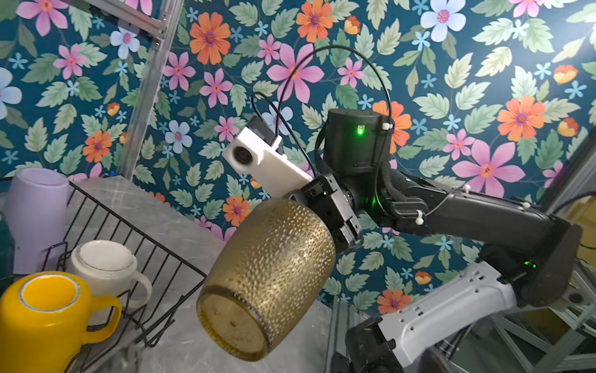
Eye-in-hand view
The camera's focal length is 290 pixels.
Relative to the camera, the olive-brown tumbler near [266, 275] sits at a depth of 6.2 inches.
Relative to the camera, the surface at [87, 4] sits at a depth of 22.4 inches.
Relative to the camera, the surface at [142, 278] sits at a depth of 15.5 inches.
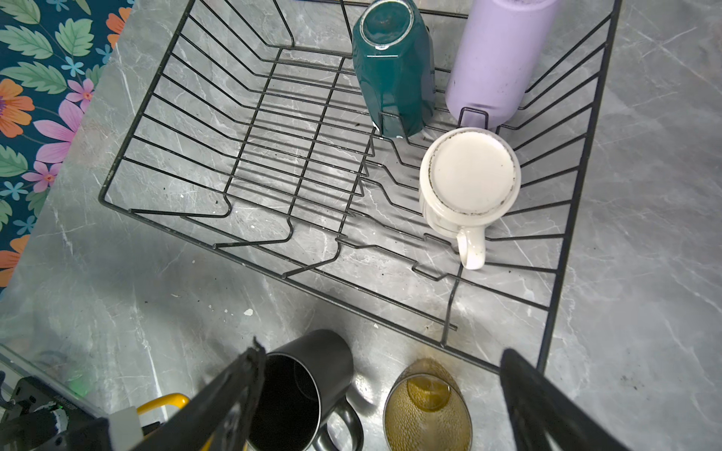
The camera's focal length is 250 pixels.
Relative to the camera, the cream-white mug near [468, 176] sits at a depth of 8.2 inches.
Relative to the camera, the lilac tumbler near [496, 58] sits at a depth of 8.4 inches.
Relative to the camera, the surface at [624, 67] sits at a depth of 12.0 inches.
